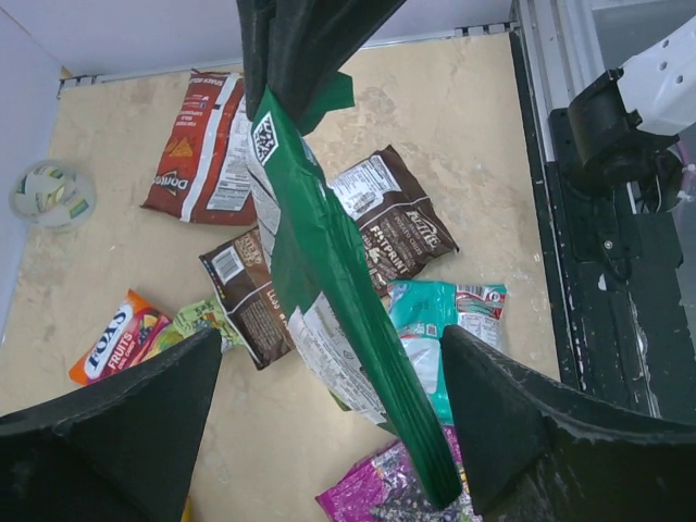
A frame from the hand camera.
With respect to the fingers, the small green packet at column 288, row 200 is located on the left.
From the fingertips, the distance to the dark brown packet at column 235, row 266 comes to 382 mm.
The left-right offset of the orange-red packet at column 128, row 337 with respect to the end effector is 254 mm to the left.
In this image, the depth of the small green packet at column 288, row 200 is roughly 145 mm.
Projected onto the approach axis, the distance from the fingertips to the orange-red packet at column 128, row 337 comes to 190 mm.
